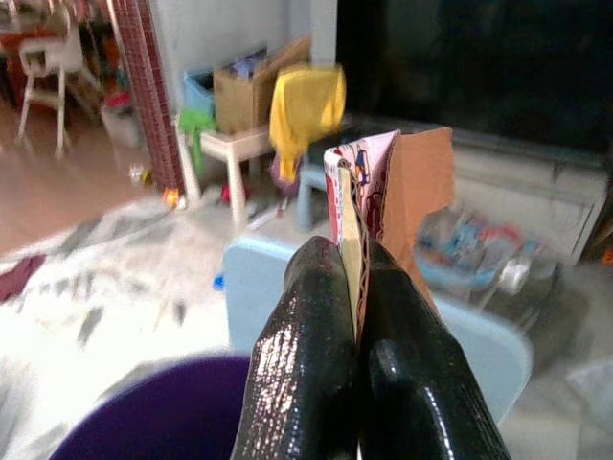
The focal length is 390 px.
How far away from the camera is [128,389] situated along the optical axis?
14.53 inches

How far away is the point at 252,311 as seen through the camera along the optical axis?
53.5cm

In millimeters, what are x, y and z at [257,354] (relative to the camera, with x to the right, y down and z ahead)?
(-7, 20, 61)

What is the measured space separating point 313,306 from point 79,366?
4.261ft

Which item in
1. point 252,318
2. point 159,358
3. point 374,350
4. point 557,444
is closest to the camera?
point 374,350

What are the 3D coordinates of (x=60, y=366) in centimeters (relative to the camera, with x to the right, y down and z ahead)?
(-69.5, 40.4, 112.1)

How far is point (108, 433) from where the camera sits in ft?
1.169

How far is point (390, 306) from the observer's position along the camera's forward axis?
0.066 meters

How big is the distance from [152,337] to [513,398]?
107.9 cm

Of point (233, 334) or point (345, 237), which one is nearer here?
point (345, 237)

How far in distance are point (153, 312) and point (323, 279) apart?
1.360 m

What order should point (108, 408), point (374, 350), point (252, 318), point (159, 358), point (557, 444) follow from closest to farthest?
point (374, 350)
point (108, 408)
point (252, 318)
point (557, 444)
point (159, 358)

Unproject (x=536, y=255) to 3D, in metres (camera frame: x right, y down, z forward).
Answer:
(0.681, 0.088, 1.134)

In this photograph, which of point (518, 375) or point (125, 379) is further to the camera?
point (125, 379)

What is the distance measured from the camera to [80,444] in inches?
13.15

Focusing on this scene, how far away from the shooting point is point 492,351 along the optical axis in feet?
1.252

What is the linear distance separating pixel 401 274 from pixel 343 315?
1.8 centimetres

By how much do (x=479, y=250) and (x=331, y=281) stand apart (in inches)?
52.37

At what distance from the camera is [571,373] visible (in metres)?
1.056

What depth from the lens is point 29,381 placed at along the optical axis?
1.082m

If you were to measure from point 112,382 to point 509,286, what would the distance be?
1.071 meters

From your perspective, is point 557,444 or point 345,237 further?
point 557,444

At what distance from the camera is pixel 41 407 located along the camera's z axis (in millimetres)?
1012
